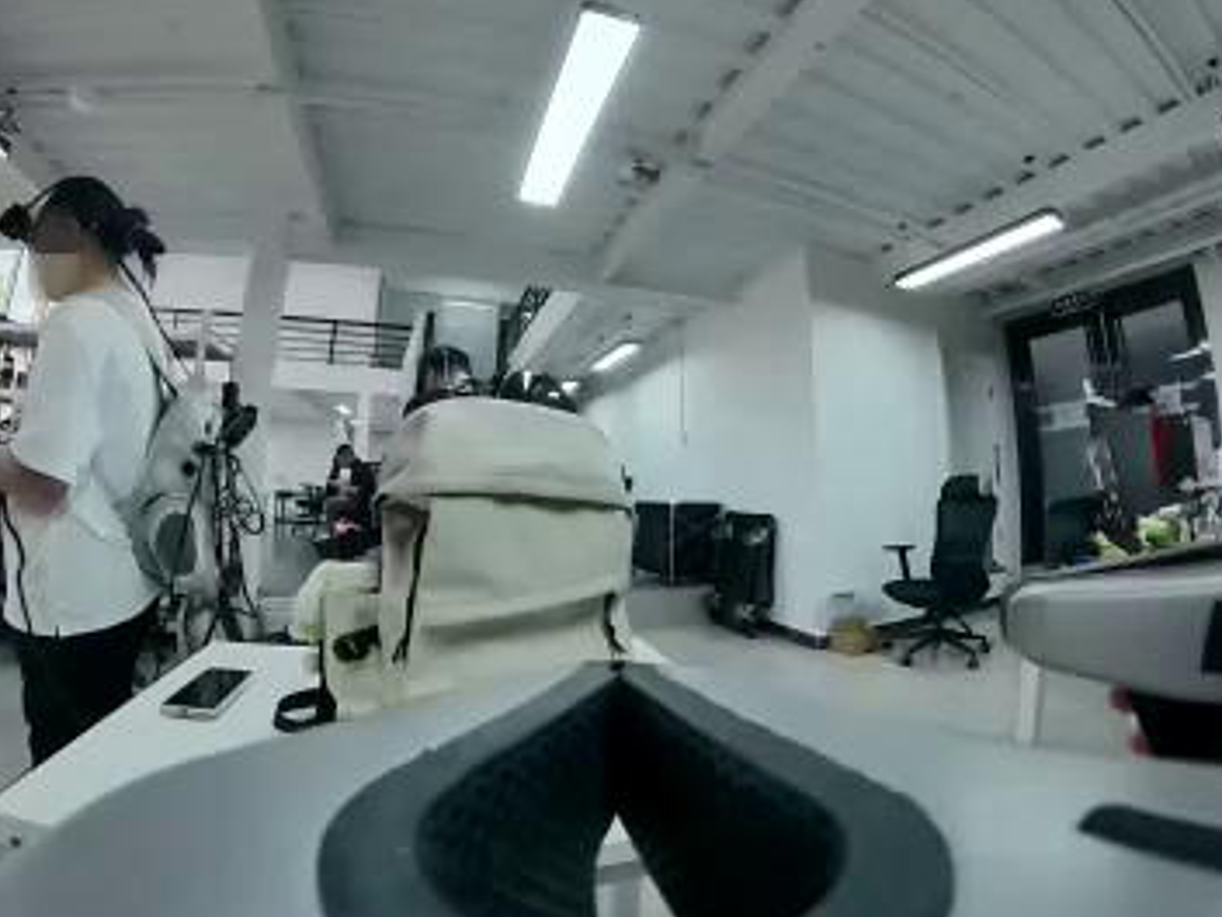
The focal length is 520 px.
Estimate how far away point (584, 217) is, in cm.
343.3
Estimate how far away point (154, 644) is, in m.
2.247
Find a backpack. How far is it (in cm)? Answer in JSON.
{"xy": [494, 547], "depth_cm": 52.4}
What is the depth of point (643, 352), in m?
5.417
